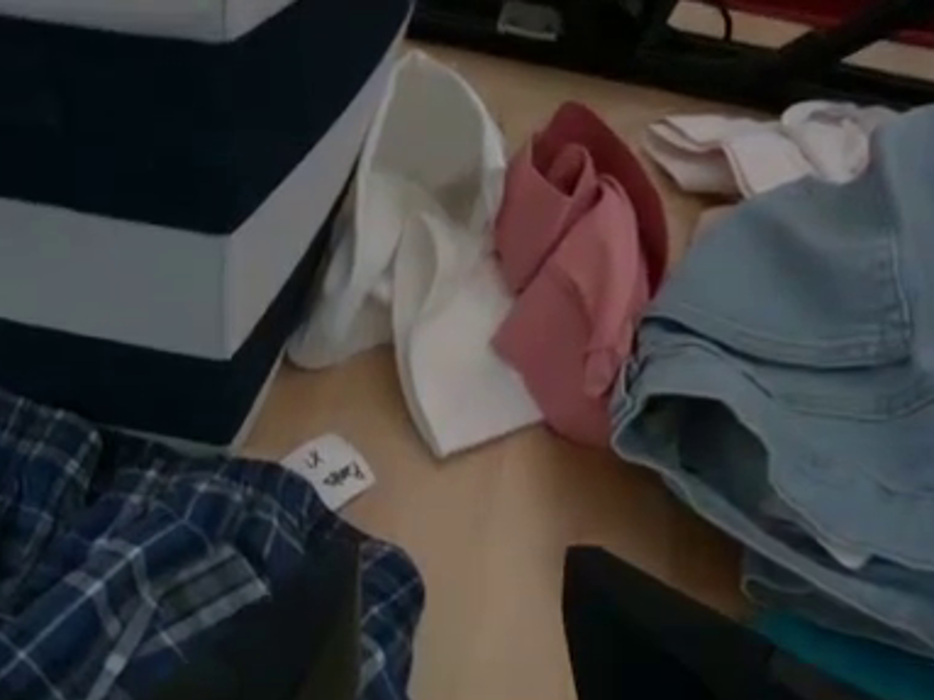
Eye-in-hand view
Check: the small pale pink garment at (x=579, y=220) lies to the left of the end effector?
no
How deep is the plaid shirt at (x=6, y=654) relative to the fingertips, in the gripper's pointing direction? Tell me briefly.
About 8.1 cm.
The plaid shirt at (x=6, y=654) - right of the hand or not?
no
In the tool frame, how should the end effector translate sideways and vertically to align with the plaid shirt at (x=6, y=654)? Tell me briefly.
It's 11.4 cm left and 6.8 cm down.
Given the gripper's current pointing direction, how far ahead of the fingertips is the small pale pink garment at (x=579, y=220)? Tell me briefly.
It's 30.6 cm.
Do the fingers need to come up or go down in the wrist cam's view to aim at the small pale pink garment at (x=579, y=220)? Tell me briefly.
Camera frame says up.
